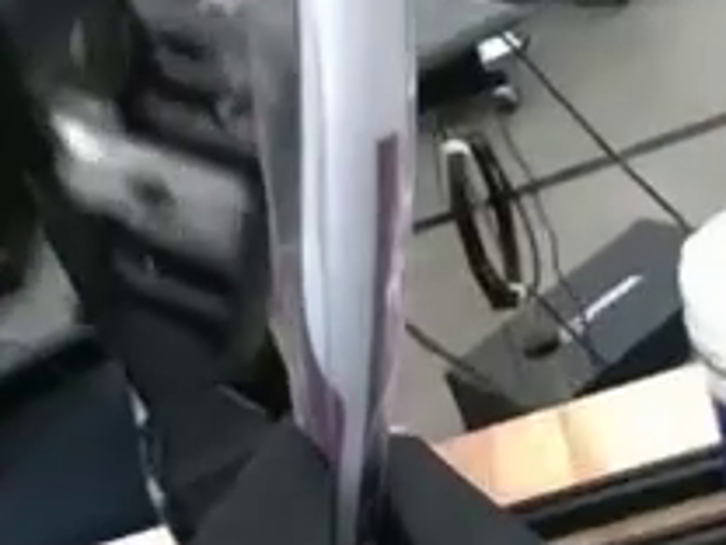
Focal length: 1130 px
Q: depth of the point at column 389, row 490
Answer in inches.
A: 3.6 in
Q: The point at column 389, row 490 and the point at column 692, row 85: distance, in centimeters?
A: 330.7 cm
